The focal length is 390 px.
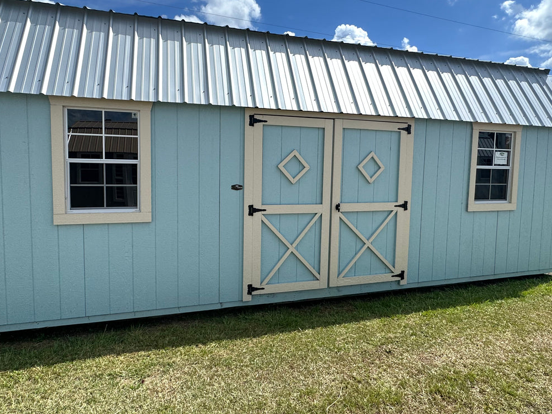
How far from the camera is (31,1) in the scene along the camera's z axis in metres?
4.02

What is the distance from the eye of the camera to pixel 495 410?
10.1ft

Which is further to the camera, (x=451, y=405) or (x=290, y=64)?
(x=290, y=64)

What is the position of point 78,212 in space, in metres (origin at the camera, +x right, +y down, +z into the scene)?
(-2.06, 0.05, 3.97)

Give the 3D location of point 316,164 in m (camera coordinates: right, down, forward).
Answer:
(0.51, -0.54, 4.93)

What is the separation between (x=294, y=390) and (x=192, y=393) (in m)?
0.82

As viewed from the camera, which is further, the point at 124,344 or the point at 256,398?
the point at 124,344

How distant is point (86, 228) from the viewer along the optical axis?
13.2 ft

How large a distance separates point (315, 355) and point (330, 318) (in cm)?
103

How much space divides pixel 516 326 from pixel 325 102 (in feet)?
11.3

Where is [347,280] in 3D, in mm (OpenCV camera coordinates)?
(943, 964, 5288)

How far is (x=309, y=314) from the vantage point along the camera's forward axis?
4.91 meters

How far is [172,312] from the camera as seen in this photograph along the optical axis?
4.46m

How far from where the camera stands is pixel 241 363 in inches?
143

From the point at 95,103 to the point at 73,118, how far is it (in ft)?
0.94

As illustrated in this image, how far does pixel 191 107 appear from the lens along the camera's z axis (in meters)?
4.28

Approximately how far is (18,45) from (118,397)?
11.4 ft

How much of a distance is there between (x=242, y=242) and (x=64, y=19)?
3.19 meters

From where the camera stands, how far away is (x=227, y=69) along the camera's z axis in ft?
14.9

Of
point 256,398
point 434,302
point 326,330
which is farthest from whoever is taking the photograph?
point 434,302

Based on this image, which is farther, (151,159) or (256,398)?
(151,159)

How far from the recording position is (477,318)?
4892mm

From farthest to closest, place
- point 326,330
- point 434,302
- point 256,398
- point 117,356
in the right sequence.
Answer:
point 434,302, point 326,330, point 117,356, point 256,398
